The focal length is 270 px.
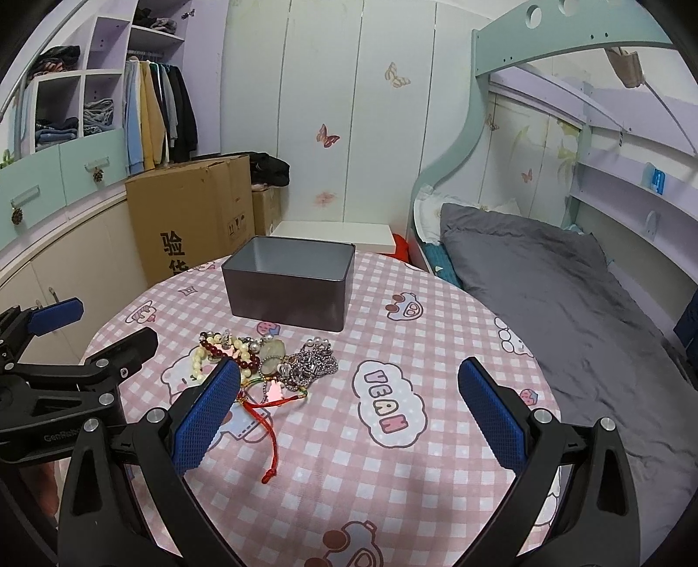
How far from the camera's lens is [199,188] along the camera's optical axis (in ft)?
2.396

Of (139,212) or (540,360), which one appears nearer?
(540,360)

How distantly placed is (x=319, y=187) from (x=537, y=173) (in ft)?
4.396

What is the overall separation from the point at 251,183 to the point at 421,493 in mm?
1267

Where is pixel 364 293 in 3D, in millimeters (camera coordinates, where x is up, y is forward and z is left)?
(-13, 367, -23)

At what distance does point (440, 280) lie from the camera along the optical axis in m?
0.409

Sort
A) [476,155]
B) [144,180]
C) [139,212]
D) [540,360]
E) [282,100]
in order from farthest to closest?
[476,155] → [282,100] → [139,212] → [144,180] → [540,360]

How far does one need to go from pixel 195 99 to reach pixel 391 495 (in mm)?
1686

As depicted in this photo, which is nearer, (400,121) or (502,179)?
(400,121)

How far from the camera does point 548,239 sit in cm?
107.3

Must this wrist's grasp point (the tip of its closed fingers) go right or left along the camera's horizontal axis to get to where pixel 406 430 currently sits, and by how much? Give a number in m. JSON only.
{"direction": "right", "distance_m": 0.047}

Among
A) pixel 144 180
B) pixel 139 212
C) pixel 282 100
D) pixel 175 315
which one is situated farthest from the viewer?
pixel 282 100

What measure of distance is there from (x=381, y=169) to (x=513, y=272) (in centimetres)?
86.8

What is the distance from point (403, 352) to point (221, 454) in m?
0.203

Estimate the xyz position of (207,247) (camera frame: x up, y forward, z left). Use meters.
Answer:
(0.125, 0.853, 0.496)

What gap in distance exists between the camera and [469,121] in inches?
45.18

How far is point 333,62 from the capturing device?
104.1 centimetres

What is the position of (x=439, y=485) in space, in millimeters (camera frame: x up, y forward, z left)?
(-151, 152, -68)

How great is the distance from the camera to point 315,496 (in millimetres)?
146

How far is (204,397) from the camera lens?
0.078m

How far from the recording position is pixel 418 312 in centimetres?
33.7

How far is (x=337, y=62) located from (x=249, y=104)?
0.513 meters

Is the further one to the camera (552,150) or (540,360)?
(552,150)

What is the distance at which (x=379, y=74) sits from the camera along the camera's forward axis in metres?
1.073

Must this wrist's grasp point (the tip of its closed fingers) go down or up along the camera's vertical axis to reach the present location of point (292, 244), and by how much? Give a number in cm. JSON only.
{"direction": "up", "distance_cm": 8.6}

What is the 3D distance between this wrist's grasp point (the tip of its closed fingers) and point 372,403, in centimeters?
11.6

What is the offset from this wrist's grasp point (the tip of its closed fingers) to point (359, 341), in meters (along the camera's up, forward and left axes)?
(-0.026, 0.158, -0.011)
